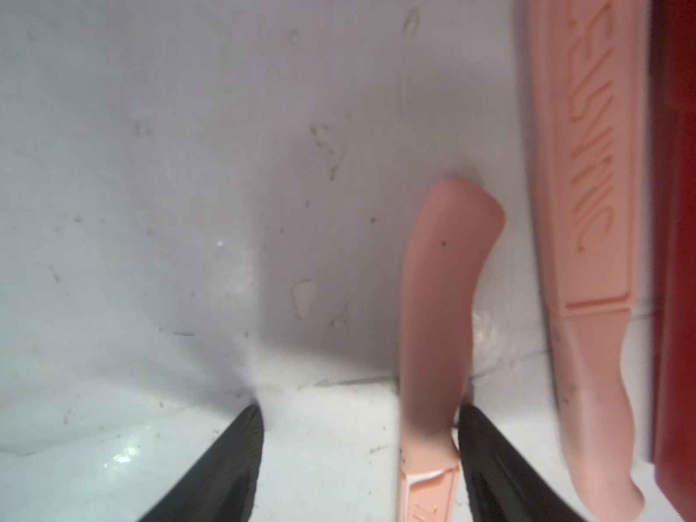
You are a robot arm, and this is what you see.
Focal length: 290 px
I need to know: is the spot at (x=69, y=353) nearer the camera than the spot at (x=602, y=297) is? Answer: No.
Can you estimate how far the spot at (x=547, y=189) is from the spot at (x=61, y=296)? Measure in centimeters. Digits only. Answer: 12.3
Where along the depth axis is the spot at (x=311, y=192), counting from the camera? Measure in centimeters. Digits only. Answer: 6.8
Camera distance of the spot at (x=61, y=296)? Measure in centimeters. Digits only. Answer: 8.3
